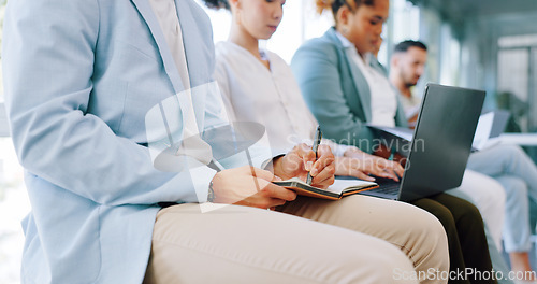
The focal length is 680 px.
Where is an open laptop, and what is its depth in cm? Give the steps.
Pixel: (437, 144)
Opposite edges: (404, 200), (468, 89)
Span in the image = √((468 - 404)² + (200 - 89)²) = 128 px
True span ≈ 29.8 cm
Distance = focal length × true span / span in the image = 680 × 29.8 / 128 = 158.3 cm
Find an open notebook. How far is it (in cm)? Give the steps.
Pixel: (329, 192)
Opposite edges: (273, 182), (377, 186)
Span in the image = √((377 - 273)² + (186 - 182)²) = 104 px
True span ≈ 21.2 cm
Distance = focal length × true span / span in the image = 680 × 21.2 / 104 = 138.6 cm
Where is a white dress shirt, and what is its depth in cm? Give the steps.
Pixel: (265, 96)
Opposite edges: (216, 48), (342, 154)
Span in the image = √((342 - 216)² + (154 - 48)²) = 165 px
True span ≈ 45.4 cm
Distance = focal length × true span / span in the image = 680 × 45.4 / 165 = 187.1 cm
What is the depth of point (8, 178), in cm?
163.1
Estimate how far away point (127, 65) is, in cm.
123.3
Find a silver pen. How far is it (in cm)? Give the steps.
Pixel: (315, 150)
Opposite edges: (308, 184), (319, 126)
Span in the image = √((319 - 308)² + (184 - 126)²) = 59 px
True span ≈ 12.2 cm
Distance = focal length × true span / span in the image = 680 × 12.2 / 59 = 140.6 cm
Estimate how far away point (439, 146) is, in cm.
157.9
